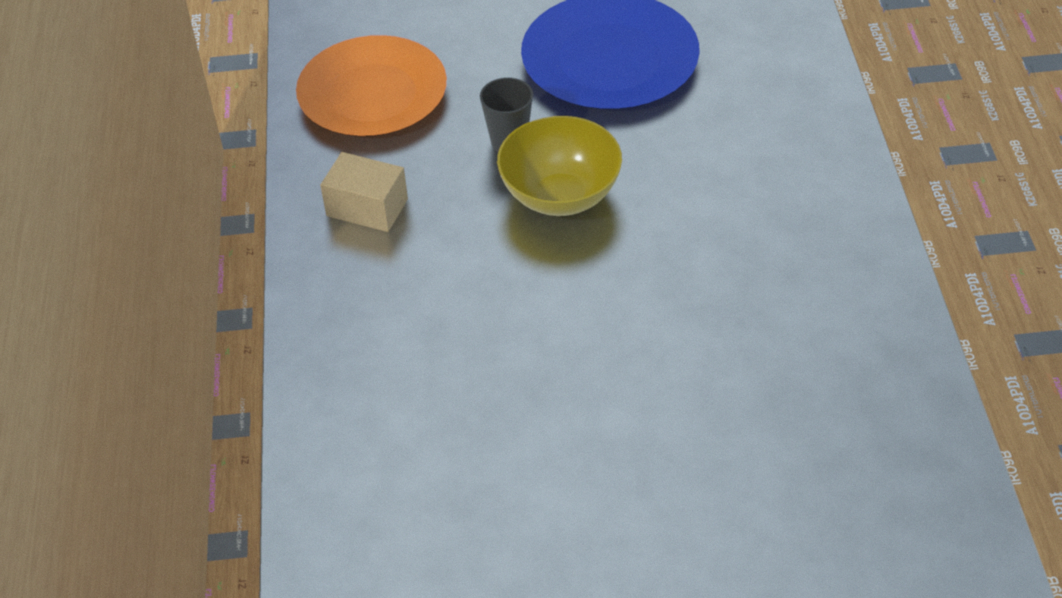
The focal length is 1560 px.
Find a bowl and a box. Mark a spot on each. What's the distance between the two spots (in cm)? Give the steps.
Bowl: at (560, 164), depth ≈ 211.7 cm
Box: at (364, 191), depth ≈ 202.1 cm
Offset across the image ≈ 25.9 cm
Depth offset = 211.7 - 202.1 = 9.6 cm
Total distance = √(offset across the image² + depth offset²) = √(25.9² + 9.6²) = 27.6 cm
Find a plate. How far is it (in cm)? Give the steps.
Location: (371, 85)
Edges: (296, 84), (445, 84)
Apparent size = 445 - 296 = 149 px
Actual size ≈ 21.3 cm
Depth = focal length · actual size / apparent size = 1560 · 21.3 / 149 = 223.0 cm
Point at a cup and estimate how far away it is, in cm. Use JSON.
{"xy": [505, 107], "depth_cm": 214.9}
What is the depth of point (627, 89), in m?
2.216
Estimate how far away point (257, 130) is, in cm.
325.7
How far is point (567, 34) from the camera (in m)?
2.300
